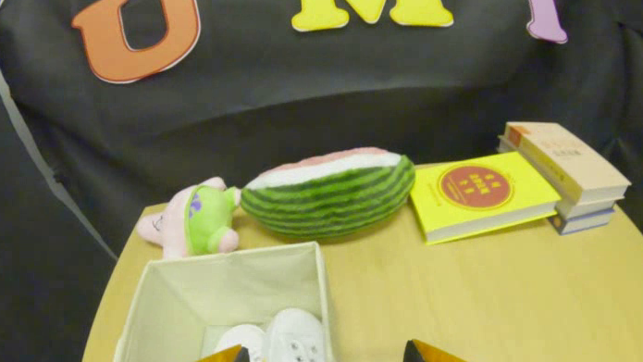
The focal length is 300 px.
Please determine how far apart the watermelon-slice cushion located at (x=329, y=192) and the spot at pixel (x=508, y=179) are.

The 3D distance between the watermelon-slice cushion located at (x=329, y=192) and the spot at pixel (x=508, y=179) comes to 0.360 m.

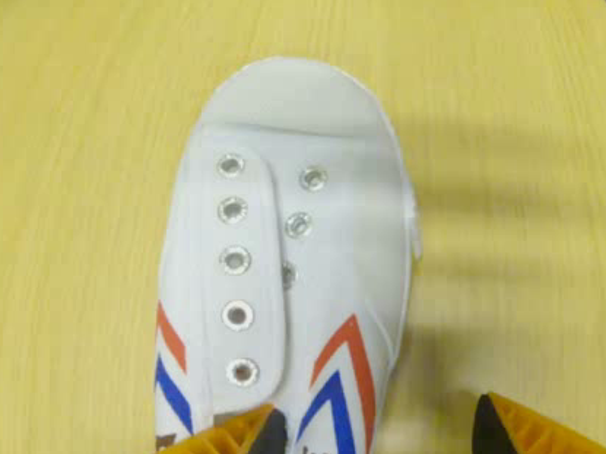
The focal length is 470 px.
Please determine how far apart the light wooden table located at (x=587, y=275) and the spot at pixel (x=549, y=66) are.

The 3D distance between the light wooden table located at (x=587, y=275) and the spot at pixel (x=549, y=66) comes to 0.137 m.

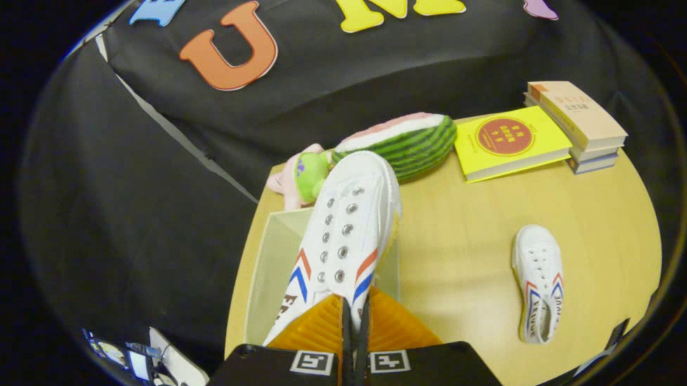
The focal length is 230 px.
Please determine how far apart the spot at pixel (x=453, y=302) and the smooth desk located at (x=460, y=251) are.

The 3D distance between the spot at pixel (x=453, y=302) and the smooth desk located at (x=460, y=251) comes to 0.107 m.

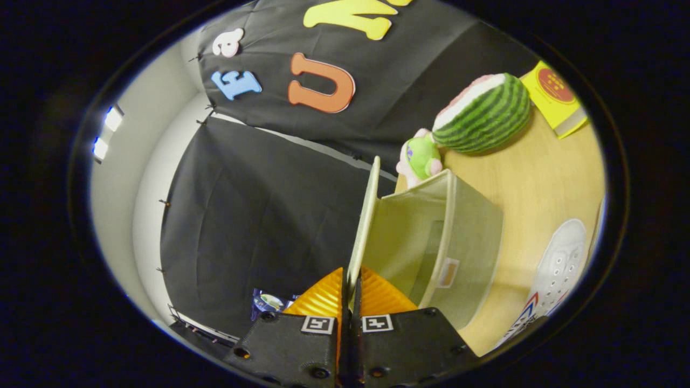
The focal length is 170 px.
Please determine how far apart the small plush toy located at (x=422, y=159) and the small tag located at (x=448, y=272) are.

The 3D distance between the small plush toy located at (x=422, y=159) and the small tag located at (x=448, y=272) comes to 0.347 m.

